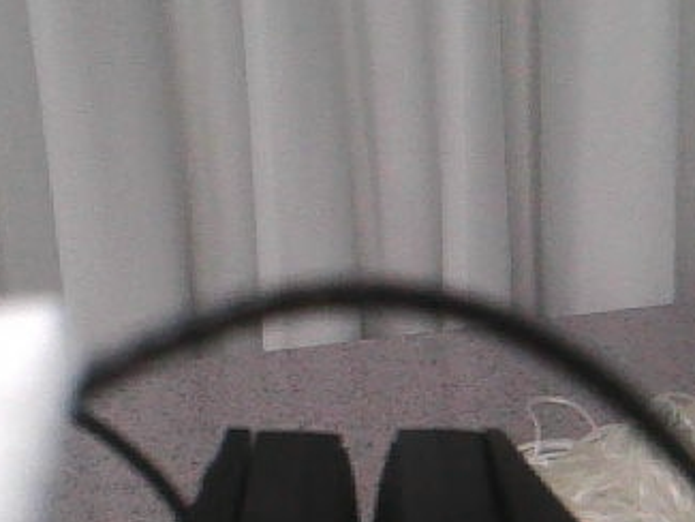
Input: How far is the surface at (557, 227) away from the surface at (338, 65)? Report lengths in inches.
Output: 8.0 inches or so.
Input: How far is the surface at (383, 178) away from the surface at (63, 11)? Report lengths in inches.
Output: 9.7 inches or so.
Input: How far is the surface at (257, 377) away from the surface at (435, 110)? Report lengths in inches.
Output: 8.7 inches or so.
Input: depth from camera for the surface at (338, 65)
Report lengths in inches.
Output: Its depth is about 28.5 inches.
Input: Quick one: depth of the surface at (435, 110)? Report lengths in inches.
Output: Approximately 28.7 inches.
